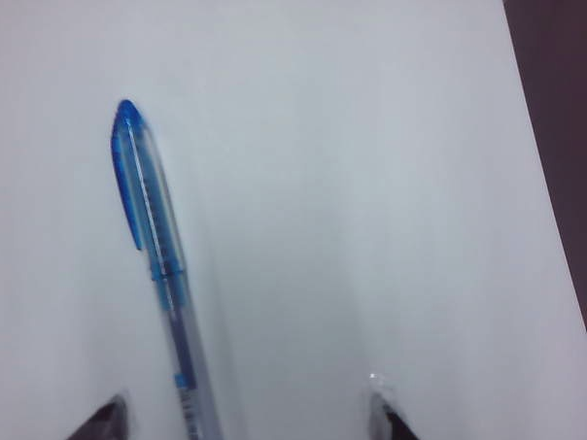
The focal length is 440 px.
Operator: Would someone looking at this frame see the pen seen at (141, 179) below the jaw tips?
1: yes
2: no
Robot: 2
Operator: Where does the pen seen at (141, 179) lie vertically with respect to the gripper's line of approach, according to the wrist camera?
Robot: 0.8 cm up
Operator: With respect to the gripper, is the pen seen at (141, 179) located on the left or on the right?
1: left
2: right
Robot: 1
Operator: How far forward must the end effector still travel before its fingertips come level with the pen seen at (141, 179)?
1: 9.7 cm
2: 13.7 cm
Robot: 1
